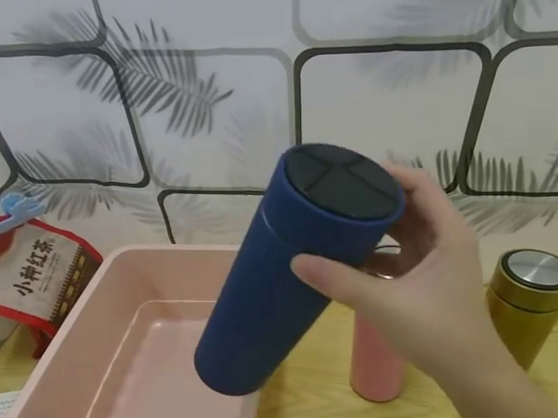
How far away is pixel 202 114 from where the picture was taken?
522 millimetres

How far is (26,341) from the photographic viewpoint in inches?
23.50

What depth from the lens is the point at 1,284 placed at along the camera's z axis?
1.740ft

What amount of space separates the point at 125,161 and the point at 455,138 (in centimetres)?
40.1

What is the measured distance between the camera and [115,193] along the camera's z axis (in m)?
0.622

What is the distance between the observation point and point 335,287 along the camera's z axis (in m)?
0.206

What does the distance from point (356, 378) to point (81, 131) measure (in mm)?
470

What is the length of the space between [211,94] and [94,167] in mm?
208

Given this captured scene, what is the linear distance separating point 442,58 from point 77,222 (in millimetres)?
544

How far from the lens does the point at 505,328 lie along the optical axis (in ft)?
1.390

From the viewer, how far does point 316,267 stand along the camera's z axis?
0.204 meters

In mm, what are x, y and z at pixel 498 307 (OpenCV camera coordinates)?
(207, 104, 421)

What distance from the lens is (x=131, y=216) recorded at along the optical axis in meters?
0.644

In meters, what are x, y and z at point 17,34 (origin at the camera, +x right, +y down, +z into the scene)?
(-0.274, -0.203, 0.480)

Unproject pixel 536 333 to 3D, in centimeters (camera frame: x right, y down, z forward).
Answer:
(24.0, 13.0, 41.5)

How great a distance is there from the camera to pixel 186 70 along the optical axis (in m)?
0.488
